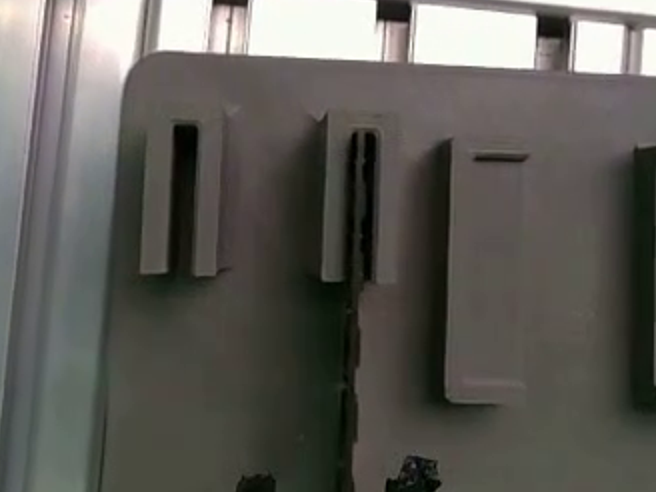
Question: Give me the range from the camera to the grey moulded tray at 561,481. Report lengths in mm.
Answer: 191

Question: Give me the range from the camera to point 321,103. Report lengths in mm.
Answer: 180

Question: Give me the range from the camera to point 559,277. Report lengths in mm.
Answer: 188

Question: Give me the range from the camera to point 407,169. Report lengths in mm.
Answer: 182

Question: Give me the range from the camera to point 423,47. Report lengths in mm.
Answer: 188

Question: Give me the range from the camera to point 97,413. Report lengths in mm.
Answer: 184

